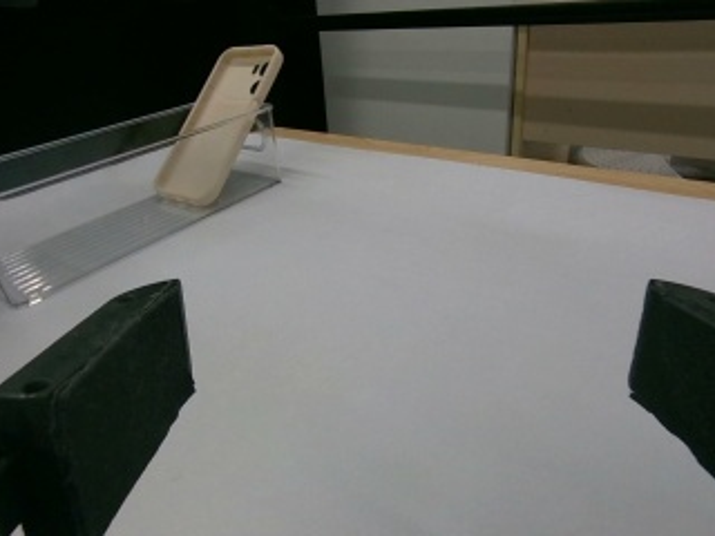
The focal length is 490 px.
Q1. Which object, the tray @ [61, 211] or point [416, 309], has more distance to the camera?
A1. the tray @ [61, 211]

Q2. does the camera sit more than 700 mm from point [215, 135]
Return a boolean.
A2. false

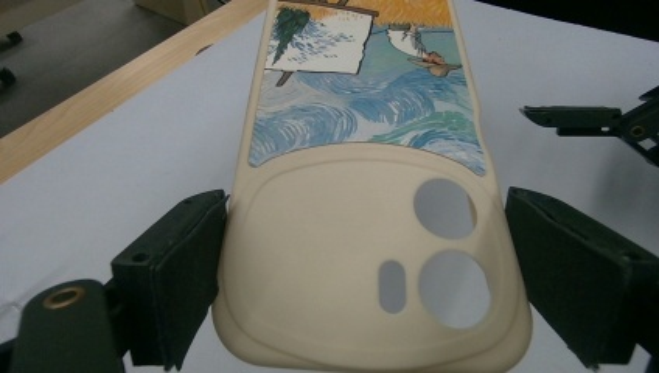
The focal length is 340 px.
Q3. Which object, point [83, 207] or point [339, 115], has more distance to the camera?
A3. point [83, 207]

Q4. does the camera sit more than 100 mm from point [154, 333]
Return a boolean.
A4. false

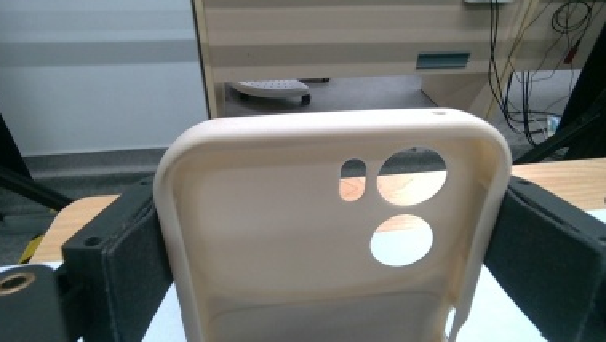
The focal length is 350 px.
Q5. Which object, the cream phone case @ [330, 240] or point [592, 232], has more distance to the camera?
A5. the cream phone case @ [330, 240]

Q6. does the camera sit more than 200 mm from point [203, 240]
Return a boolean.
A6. false

